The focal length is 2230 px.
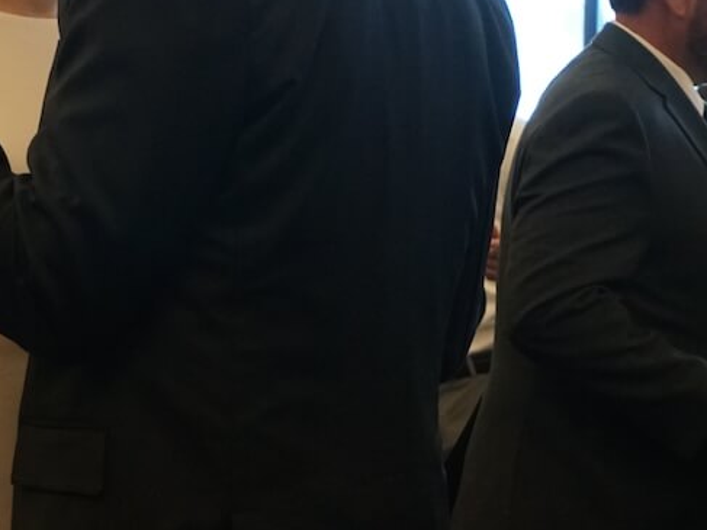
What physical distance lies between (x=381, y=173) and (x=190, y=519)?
284 mm

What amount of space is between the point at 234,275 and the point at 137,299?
71 mm

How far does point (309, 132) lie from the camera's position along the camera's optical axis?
5.18 ft

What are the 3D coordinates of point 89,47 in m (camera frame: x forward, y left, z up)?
(1.53, 0.18, 0.15)

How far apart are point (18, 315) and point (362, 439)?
26cm

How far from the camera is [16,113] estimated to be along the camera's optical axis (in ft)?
6.59

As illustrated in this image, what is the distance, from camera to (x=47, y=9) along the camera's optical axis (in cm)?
209

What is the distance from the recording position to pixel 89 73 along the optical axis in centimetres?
152

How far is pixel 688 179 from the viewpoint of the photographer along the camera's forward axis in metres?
2.96

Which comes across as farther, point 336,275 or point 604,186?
point 604,186

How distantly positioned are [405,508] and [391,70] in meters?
0.32

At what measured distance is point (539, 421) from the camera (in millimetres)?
3056

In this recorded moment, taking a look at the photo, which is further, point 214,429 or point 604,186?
point 604,186

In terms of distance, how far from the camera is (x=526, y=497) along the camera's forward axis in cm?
301

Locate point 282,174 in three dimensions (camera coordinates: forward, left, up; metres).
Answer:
(1.57, 0.05, 0.06)

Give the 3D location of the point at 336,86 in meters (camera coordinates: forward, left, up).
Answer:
(1.59, 0.01, 0.13)

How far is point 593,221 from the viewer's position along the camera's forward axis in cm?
292

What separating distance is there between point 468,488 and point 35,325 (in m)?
1.67

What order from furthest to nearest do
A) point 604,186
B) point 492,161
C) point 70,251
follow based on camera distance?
point 604,186
point 492,161
point 70,251

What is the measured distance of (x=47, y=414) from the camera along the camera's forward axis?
5.28 ft

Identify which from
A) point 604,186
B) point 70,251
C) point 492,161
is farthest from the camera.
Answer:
point 604,186

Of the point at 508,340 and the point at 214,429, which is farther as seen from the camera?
the point at 508,340

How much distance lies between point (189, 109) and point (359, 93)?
147 mm
